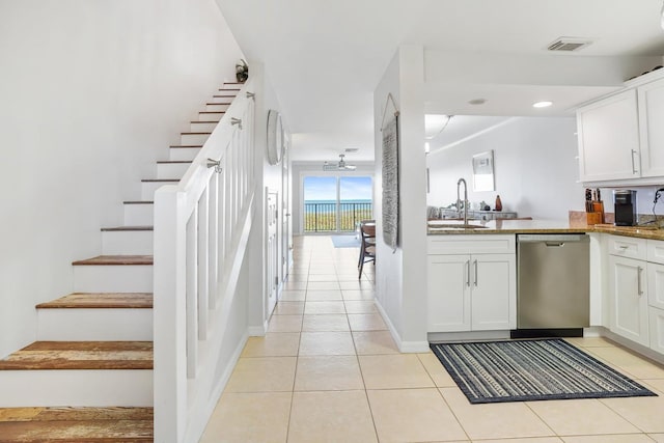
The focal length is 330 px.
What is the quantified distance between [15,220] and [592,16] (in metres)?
3.71

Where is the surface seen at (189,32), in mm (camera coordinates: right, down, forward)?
(-1644, -2176, 3797)

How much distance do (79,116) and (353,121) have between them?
3709 millimetres

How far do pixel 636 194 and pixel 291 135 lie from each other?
15.8 ft

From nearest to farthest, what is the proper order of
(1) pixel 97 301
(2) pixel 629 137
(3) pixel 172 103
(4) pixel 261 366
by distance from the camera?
(1) pixel 97 301 → (4) pixel 261 366 → (2) pixel 629 137 → (3) pixel 172 103

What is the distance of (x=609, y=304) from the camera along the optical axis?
2.74 meters

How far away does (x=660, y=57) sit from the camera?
2.91 metres

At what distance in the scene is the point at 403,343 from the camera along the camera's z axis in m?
2.62

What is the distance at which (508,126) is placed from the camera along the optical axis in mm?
5504

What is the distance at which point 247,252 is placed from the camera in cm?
286

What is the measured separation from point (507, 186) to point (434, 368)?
4.29 m

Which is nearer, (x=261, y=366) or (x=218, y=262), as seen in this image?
(x=218, y=262)

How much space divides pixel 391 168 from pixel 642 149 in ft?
6.65

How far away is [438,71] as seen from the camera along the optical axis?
2.74 meters

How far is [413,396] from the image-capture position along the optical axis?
78.0 inches

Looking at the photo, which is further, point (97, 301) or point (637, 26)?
point (637, 26)

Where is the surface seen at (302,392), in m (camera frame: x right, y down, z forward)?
(-0.18, 1.05, 2.02)

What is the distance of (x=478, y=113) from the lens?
12.2 feet

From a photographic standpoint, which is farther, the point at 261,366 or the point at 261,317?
the point at 261,317

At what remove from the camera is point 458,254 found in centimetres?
273

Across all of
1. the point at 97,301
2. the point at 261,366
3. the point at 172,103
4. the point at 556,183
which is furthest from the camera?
the point at 556,183

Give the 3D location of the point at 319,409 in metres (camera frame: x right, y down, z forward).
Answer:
(-0.07, 1.06, 1.86)

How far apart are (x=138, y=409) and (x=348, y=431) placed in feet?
3.35
